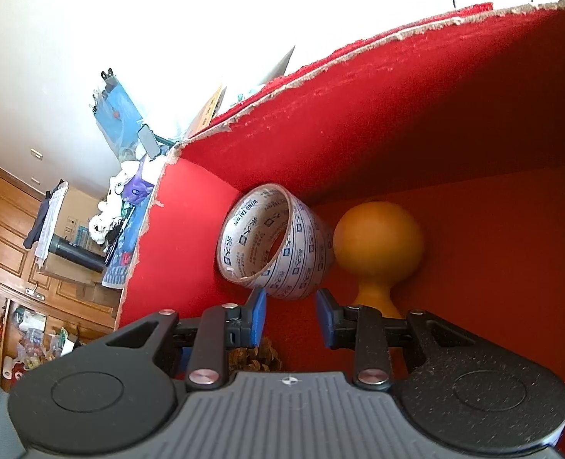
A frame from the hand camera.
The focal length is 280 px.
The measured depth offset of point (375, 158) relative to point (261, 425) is 5 in.
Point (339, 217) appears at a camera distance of 9 in.
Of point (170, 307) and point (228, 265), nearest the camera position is point (170, 307).
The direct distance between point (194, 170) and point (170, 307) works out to 4 in.
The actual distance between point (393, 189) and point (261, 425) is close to 8 in.
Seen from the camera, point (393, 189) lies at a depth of 8 in.
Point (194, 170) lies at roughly 9 in from the camera.
